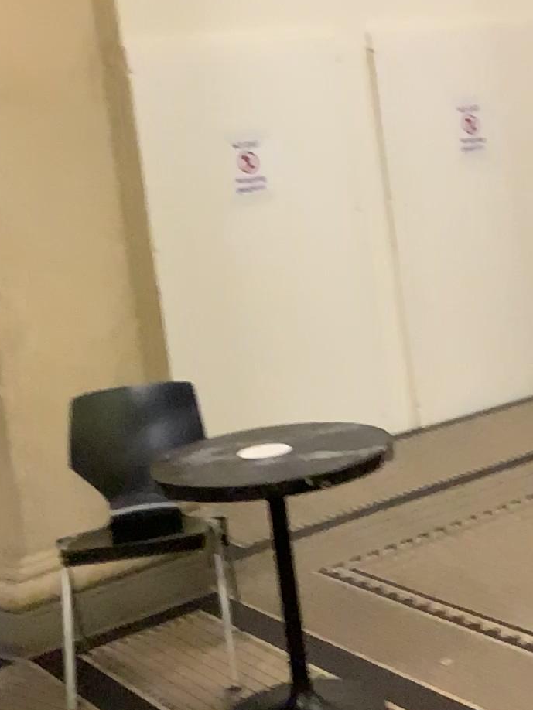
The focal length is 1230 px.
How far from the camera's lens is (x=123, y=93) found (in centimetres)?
447

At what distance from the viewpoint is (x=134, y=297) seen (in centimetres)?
441

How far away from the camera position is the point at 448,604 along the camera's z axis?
4034 mm

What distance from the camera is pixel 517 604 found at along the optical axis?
13.0 ft

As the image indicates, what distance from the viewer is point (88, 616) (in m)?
4.23

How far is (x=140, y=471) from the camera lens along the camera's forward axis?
157 inches

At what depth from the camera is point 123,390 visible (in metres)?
4.18

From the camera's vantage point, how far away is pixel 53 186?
4172mm

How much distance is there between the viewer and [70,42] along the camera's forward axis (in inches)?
164
